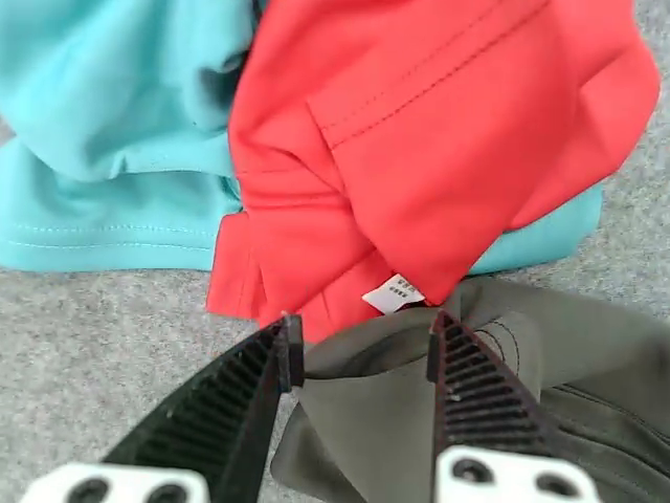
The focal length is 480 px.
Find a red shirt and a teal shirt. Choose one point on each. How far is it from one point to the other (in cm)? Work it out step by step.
Red shirt: pixel (405, 131), depth ≈ 13.4 cm
Teal shirt: pixel (117, 88), depth ≈ 14.0 cm
Offset in the image plane ≈ 8.4 cm
Depth offset = 14.0 − 13.4 = 0.6 cm
Total distance = √(offset in the image plane² + depth offset²) = √(8.4² + 0.6²) = 8.4 cm
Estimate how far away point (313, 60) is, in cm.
13.8
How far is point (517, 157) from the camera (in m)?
0.132
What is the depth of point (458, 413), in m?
0.091
